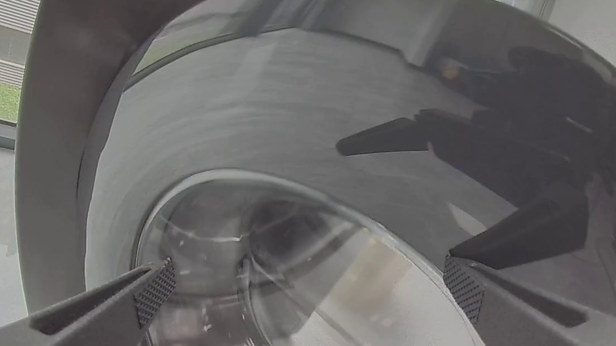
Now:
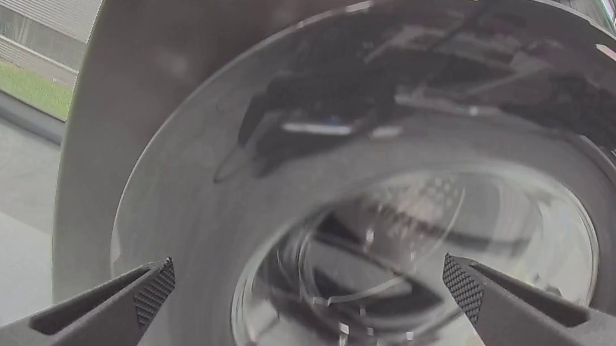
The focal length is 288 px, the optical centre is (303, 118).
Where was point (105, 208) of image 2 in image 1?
[54, 185]
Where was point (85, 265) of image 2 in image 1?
[44, 234]
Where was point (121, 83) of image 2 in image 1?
[52, 95]
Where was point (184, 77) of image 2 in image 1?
[96, 84]
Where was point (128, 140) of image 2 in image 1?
[63, 134]
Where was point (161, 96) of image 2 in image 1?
[82, 100]
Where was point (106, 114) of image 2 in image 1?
[44, 118]
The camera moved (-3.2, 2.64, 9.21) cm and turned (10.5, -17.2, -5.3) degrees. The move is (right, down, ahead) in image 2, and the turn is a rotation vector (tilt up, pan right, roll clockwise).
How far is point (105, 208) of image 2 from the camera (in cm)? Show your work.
In image 1: (54, 185)
Lens distortion: too large to triangulate
Depth ≈ 17.9 cm
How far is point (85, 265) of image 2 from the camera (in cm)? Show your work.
In image 1: (44, 234)
Lens distortion: too large to triangulate
Depth ≈ 19.0 cm
